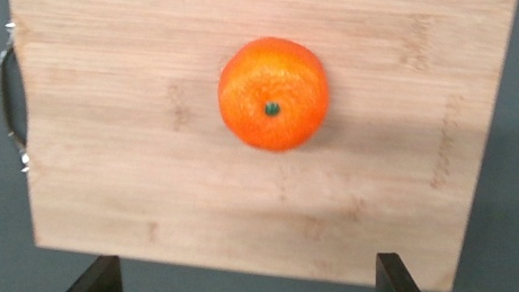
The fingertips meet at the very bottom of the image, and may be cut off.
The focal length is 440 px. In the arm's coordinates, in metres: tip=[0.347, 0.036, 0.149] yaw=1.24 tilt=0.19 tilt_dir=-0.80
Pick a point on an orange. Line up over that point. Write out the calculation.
Orange: at (273, 95)
Going straight down, the gripper lands at: (281, 151)
Gap right in the picture ≈ 0.001 m
Gap up in the picture ≈ 0.052 m
Picture right, in the arm's axes = (cos(yaw), sin(yaw)) = (cos(1.24), sin(1.24)) = (0.325, 0.946)
Picture up, in the arm's axes = (-sin(yaw), cos(yaw)) = (-0.946, 0.325)
Move = gap right · picture right + gap up · picture up = 0.001 · (0.325, 0.946) + 0.052 · (-0.946, 0.325) = (-0.049, 0.018) m
Target = tip + move = (0.347, 0.036) + (-0.049, 0.018) = (0.298, 0.054) m
Length of the move = √((-0.049)² + 0.018²) = 0.052 m
Lined up before moving (within 0.02 m)? 0.052 ≥ 0.02, so no
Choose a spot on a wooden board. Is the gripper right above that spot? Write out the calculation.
Wooden board: at (131, 21)
Going straight down, the gripper lands at: (281, 151)
Gap right in the picture ≈ -0.098 m
Gap up in the picture ≈ 0.091 m
Picture right, in the arm's axes = (cos(yaw), sin(yaw)) = (cos(1.24), sin(1.24)) = (0.325, 0.946)
Picture up, in the arm's axes = (-sin(yaw), cos(yaw)) = (-0.946, 0.325)
Move = gap right · picture right + gap up · picture up = -0.098 · (0.325, 0.946) + 0.091 · (-0.946, 0.325) = (-0.118, -0.063) m
Target = tip + move = (0.347, 0.036) + (-0.118, -0.063) = (0.229, -0.027) m
Length of the move = √((-0.118)² + (-0.063)²) = 0.134 m
Lined up (within 0.02 m)? 0.134 ≥ 0.02, so no
